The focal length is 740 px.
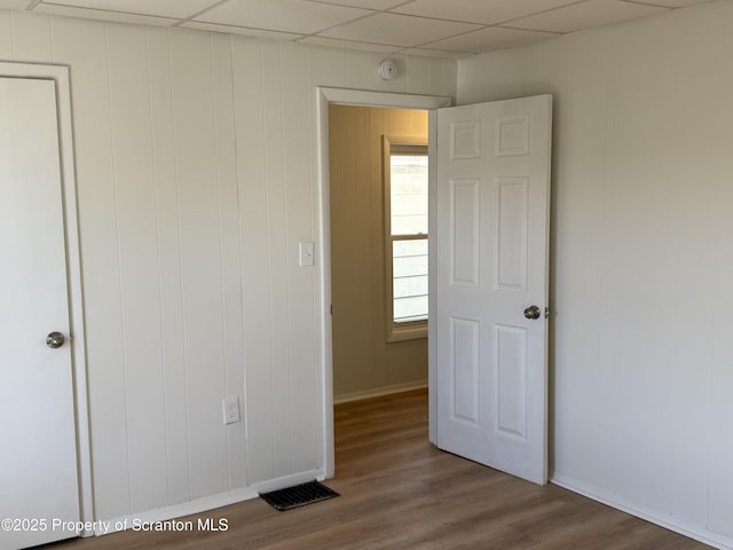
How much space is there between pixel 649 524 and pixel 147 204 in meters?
2.75

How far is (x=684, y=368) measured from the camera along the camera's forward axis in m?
3.27

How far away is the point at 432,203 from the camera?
14.3 ft

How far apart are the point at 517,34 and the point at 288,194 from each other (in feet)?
4.54

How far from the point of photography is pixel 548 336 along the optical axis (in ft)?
12.6

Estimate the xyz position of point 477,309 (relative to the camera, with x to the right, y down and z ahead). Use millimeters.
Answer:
(618, 195, 4137)

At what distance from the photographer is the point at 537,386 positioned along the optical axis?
152 inches

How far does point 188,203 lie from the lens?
11.5 ft

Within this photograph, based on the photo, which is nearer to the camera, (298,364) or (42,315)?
(42,315)

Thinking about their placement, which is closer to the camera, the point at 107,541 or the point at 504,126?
the point at 107,541

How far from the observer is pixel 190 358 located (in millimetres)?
3561

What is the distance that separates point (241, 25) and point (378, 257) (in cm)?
256

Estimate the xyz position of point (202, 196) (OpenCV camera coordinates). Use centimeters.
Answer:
(-79, -37, 353)

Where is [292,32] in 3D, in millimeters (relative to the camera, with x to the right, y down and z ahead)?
(-347, -1137, 3471)

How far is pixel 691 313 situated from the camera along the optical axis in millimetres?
3227

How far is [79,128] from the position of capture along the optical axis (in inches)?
126

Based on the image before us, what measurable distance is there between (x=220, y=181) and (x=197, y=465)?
139 centimetres

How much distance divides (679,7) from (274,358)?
2.48 m

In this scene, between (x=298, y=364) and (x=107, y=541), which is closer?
(x=107, y=541)

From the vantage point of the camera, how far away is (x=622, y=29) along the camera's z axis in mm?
3422

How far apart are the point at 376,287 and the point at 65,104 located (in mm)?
2923
